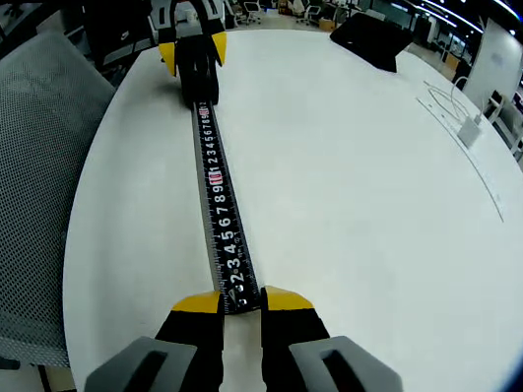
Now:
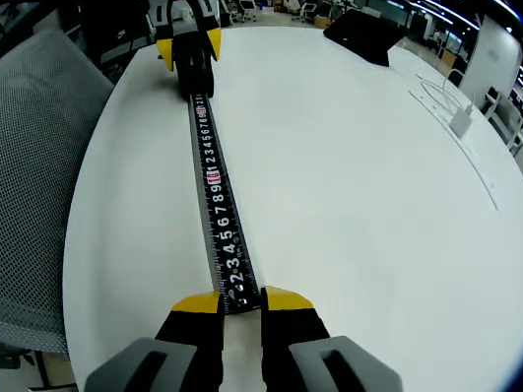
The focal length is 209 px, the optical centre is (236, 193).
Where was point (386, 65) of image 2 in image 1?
[394, 71]
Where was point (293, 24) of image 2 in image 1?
[297, 26]
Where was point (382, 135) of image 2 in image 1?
[390, 143]
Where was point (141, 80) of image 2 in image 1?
[143, 83]
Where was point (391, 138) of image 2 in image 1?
[398, 146]
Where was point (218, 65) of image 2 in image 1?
[222, 70]
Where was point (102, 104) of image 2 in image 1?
[104, 108]
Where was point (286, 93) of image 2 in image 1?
[292, 98]
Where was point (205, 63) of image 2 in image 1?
[209, 69]
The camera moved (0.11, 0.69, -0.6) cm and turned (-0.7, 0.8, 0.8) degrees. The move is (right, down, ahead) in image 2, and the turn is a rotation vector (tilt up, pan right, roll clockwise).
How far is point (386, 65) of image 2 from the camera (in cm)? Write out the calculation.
In image 1: (394, 71)
Lens distortion: too large to triangulate
Estimated depth ≈ 35.1 cm
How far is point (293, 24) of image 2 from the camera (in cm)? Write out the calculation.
In image 1: (297, 26)
Lens distortion: too large to triangulate
Estimated depth ≈ 318.2 cm
